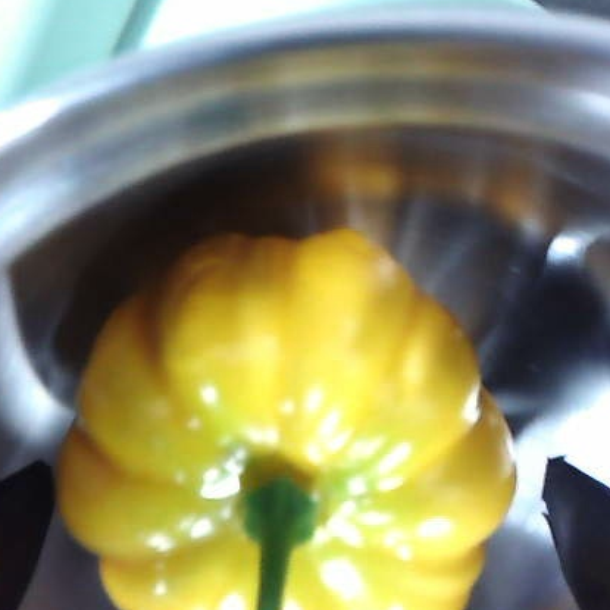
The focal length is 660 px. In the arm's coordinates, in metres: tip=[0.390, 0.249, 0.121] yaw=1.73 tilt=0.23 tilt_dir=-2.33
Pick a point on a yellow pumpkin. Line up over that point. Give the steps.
Yellow pumpkin: pixel (285, 399)
Where the gripper would land: (302, 482)
Gap right in the image ~ 0.001 m
Gap up in the image ~ 0.024 m
Image right, in the arm's axes = (cos(yaw), sin(yaw)) = (cos(1.73), sin(1.73)) = (-0.159, 0.987)
Image up, in the arm's axes = (-sin(yaw), cos(yaw)) = (-0.987, -0.159)
Move = gap right * image right + gap up * image up = 0.001 * (-0.159, 0.987) + 0.024 * (-0.987, -0.159) = (-0.024, -0.003) m
Goal = tip + move = (0.390, 0.249) + (-0.024, -0.003) = (0.366, 0.246) m
Distance to move = sqrt((-0.024)**2 + (-0.003)**2) = 0.024 m
Lined up before moving (within 0.02 m)? 0.024 >= 0.02, so no
